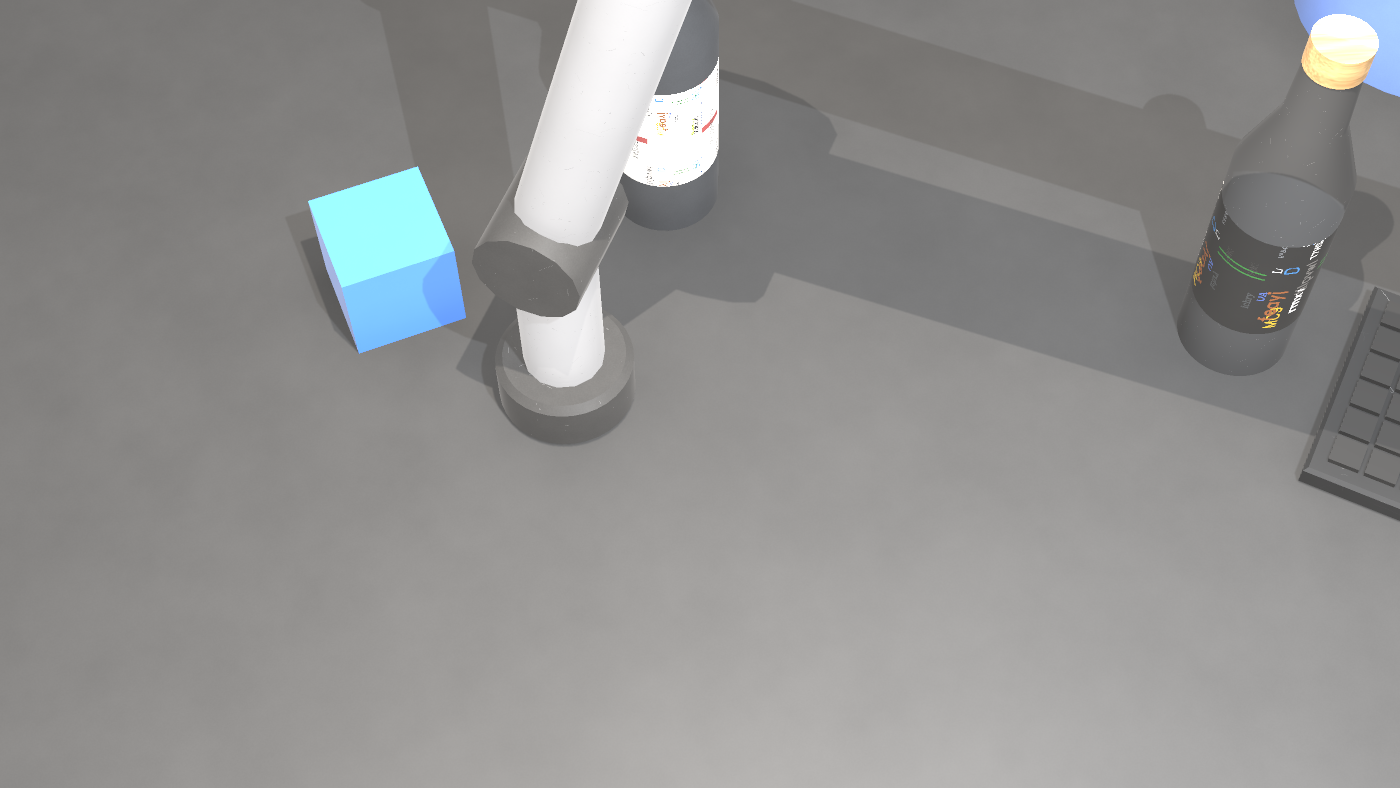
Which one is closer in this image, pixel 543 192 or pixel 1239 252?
pixel 543 192

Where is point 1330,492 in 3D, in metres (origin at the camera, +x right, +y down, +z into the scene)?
(0.326, 0.051, 1.042)

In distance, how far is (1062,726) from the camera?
97.5 centimetres

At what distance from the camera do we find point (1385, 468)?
1.033 metres

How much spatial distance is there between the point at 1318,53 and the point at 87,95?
703mm

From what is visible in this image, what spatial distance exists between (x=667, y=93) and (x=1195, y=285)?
0.966 ft

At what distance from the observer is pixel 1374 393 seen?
1.057 m

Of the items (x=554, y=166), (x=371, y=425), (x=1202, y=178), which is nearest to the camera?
(x=554, y=166)

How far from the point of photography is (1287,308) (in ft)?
3.393

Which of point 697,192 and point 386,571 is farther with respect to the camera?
point 697,192

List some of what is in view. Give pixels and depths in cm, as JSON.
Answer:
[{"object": "bottle", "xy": [1279, 209], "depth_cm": 96.7}]

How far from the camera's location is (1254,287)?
101.8 cm

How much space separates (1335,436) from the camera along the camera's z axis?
41.21 inches

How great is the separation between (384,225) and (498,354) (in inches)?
3.63

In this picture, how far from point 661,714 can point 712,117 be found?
321mm

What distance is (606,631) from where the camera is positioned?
100.4 cm

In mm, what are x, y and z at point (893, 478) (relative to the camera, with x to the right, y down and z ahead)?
(101, 44, 1050)

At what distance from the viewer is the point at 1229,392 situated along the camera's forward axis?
3.537ft
